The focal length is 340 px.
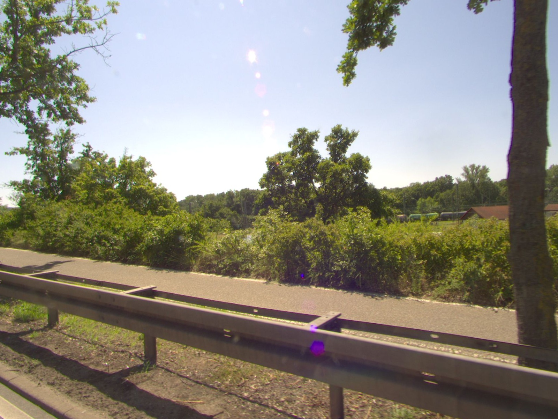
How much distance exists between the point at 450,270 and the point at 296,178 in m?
7.97

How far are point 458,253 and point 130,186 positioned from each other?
16639 millimetres

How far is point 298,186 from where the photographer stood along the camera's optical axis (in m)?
12.7

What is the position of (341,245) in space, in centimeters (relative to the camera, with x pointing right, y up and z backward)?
(118, -65, -638)

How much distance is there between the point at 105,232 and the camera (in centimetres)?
1080

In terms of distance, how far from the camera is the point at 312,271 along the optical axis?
666 cm

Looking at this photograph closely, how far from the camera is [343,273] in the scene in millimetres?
6029

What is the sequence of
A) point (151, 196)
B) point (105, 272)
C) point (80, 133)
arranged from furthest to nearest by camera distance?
point (80, 133) > point (151, 196) > point (105, 272)

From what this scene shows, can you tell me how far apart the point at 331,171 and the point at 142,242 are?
21.2 ft

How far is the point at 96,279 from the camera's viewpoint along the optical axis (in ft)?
24.7

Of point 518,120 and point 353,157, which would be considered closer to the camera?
point 518,120

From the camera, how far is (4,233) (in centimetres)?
1630

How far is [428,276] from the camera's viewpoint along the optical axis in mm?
5578

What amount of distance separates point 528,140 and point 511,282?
3586mm

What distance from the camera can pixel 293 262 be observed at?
267 inches

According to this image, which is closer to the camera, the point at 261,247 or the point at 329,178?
the point at 261,247

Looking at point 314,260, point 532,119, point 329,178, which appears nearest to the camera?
point 532,119

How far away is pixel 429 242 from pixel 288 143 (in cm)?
951

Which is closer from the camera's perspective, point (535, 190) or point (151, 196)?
point (535, 190)

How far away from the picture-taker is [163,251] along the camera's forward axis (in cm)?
886

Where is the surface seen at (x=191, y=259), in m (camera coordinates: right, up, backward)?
(-2.14, -1.18, -8.48)

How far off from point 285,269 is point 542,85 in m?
5.35

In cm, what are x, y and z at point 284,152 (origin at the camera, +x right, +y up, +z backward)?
(26, 236, -1478)
